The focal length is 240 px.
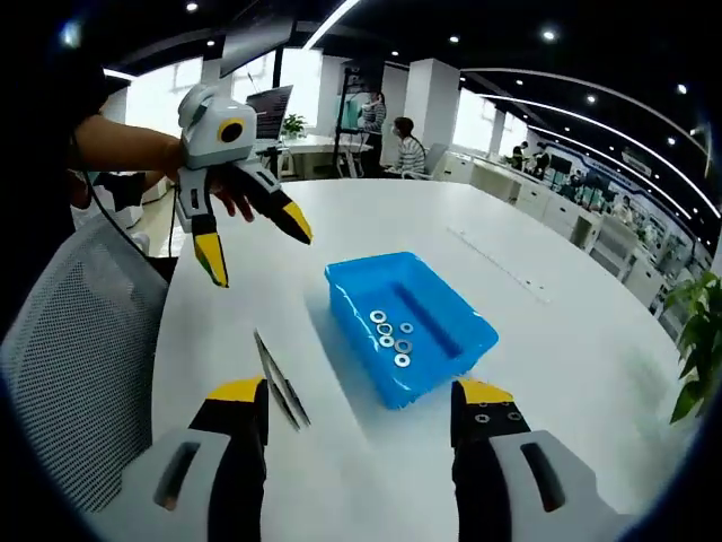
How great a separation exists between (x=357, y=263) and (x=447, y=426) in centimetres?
20.3

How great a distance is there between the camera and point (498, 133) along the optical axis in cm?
442.7

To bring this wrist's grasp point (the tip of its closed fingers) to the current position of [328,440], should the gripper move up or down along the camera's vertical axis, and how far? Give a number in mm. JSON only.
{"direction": "down", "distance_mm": 72}

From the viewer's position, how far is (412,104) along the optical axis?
338.7 cm

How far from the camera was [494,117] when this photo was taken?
4.150 metres

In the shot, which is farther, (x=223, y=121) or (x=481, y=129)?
(x=481, y=129)

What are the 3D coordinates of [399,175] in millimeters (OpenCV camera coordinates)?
(332, -908, 2001)

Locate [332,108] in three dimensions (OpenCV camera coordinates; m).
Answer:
(-0.539, -2.923, 3.405)

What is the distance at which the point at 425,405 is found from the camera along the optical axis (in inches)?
7.60

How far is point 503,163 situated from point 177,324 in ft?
19.250

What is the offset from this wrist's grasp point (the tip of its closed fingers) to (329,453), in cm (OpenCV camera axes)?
(-3.0, 7.9, 2.4)

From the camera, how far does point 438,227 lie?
53.8cm

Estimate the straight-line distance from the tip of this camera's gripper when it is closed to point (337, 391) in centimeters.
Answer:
9.0

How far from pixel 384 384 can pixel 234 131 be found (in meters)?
0.269

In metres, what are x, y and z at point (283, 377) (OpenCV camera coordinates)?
(-0.075, 0.096, 0.203)

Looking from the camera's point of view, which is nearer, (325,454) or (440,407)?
(325,454)

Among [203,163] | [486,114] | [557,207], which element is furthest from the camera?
[486,114]

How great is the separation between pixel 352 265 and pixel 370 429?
0.179 meters

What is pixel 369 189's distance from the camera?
0.739 metres

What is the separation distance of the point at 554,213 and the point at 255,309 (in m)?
2.634

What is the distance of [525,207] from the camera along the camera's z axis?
2.057m

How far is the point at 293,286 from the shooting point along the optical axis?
0.313 m

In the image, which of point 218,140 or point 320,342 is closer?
point 218,140

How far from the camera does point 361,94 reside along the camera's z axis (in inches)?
59.97

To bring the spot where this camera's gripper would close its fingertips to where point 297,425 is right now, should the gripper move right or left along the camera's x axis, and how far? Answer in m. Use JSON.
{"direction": "left", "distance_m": 0.059}

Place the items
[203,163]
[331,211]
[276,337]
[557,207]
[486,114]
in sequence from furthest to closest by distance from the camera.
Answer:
1. [486,114]
2. [557,207]
3. [331,211]
4. [276,337]
5. [203,163]

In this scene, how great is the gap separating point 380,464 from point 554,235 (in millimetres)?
967
